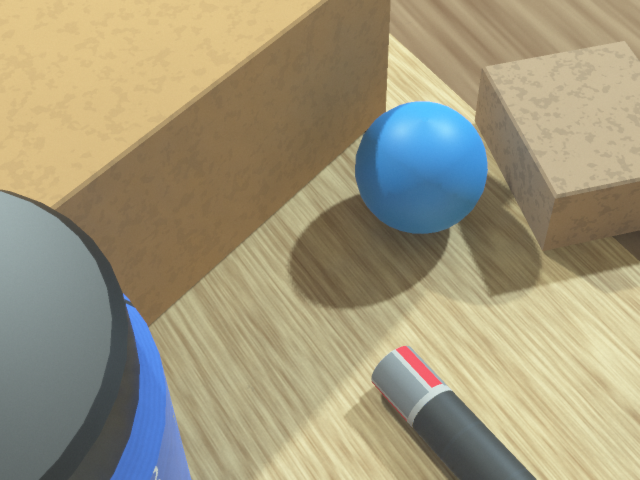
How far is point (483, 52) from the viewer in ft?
1.204

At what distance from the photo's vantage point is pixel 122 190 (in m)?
0.246

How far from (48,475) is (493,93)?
0.733 feet

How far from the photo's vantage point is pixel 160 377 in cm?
15.9

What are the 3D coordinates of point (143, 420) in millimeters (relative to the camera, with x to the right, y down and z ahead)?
(-27, 28, 151)

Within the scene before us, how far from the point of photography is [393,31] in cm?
37.6

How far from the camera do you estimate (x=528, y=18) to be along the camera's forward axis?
380 millimetres

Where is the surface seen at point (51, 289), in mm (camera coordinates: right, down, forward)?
(-40, 7, 146)

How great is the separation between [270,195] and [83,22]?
0.249 feet

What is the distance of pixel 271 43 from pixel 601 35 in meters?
0.161

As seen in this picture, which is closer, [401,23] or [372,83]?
[372,83]

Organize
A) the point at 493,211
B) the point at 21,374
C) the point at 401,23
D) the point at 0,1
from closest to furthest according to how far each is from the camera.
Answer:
the point at 21,374, the point at 0,1, the point at 493,211, the point at 401,23

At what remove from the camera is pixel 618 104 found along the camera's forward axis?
308 millimetres

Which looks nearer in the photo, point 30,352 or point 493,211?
point 30,352

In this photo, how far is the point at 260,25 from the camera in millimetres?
271

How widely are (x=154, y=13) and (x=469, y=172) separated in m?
0.099

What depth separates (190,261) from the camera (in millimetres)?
288
